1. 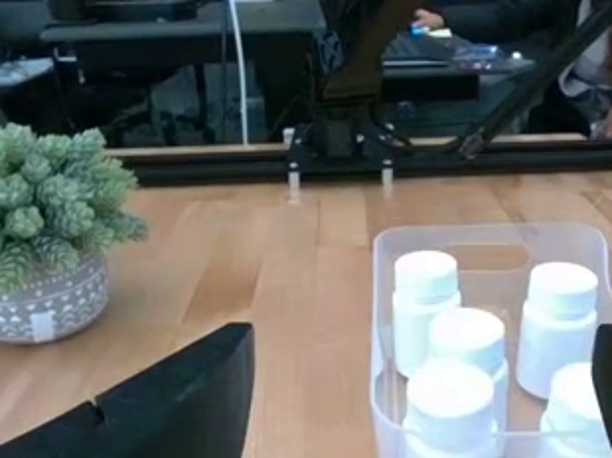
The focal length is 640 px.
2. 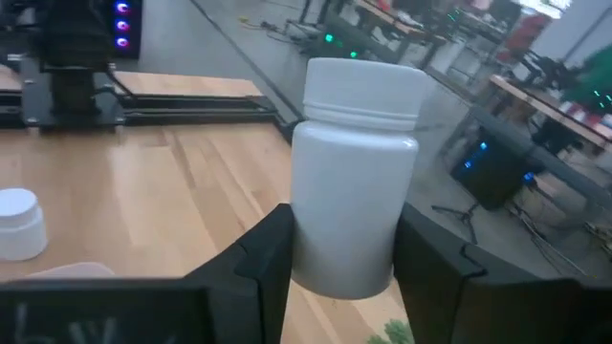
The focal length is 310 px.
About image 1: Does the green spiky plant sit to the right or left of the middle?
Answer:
left
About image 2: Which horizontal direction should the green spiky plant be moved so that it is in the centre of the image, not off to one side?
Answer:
left
